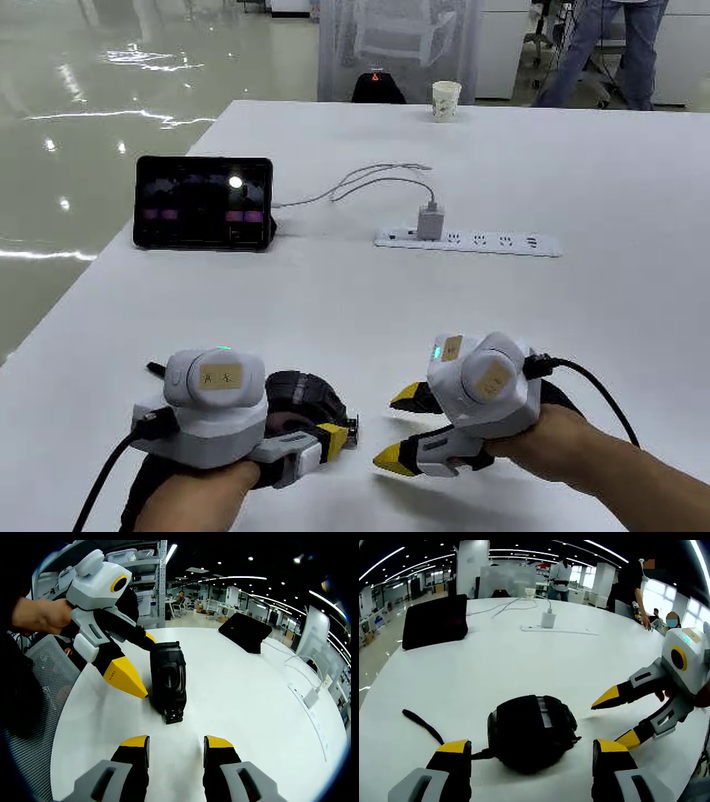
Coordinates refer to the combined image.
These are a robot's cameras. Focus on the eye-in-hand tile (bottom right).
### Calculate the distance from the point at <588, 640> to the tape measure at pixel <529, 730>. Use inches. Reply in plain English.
The direct distance between the point at <588, 640> and the tape measure at pixel <529, 730> works out to 16.5 inches.

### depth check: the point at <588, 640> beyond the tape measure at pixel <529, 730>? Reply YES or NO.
YES

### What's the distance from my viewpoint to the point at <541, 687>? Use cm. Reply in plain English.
The distance from the camera to the point at <541, 687> is 25.1 centimeters.

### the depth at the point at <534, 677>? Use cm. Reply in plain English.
In camera coordinates, the point at <534, 677> has a depth of 26.9 centimeters.

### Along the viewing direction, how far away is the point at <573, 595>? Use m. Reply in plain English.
The camera sees the point at <573, 595> at a depth of 3.056 meters.

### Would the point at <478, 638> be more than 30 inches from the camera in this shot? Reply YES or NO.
NO

